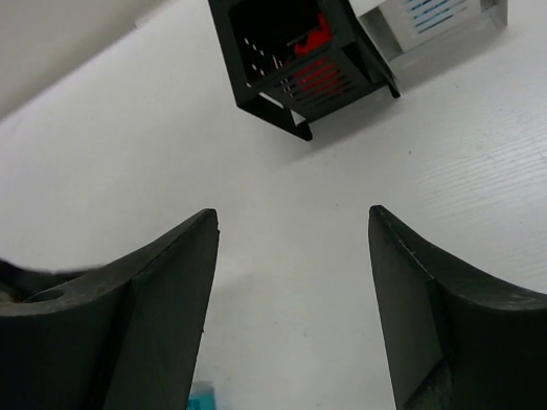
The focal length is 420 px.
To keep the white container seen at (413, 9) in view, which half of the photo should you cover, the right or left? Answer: Left
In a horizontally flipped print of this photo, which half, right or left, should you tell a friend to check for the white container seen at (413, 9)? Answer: Left
